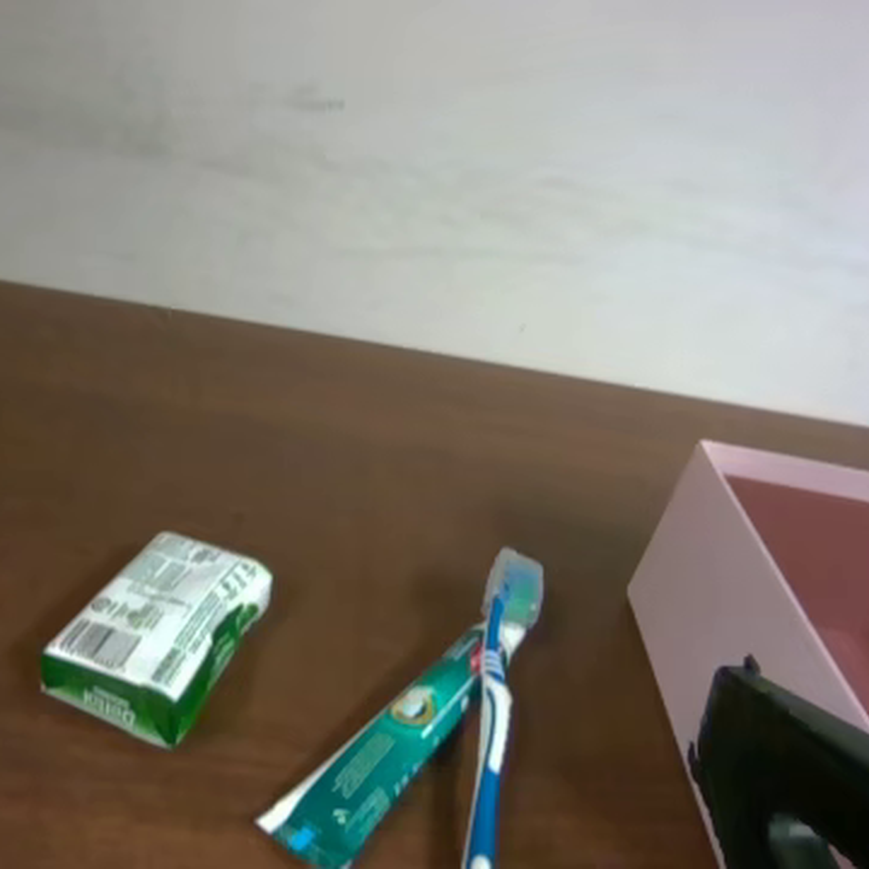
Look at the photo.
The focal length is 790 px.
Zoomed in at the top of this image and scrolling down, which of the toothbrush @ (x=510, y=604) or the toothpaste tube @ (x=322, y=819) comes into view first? the toothbrush
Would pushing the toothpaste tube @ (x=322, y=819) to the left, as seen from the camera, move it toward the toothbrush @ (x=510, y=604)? no
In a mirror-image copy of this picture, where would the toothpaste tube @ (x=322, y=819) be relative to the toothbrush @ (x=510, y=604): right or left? right
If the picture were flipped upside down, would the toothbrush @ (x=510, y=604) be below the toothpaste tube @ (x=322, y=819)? yes
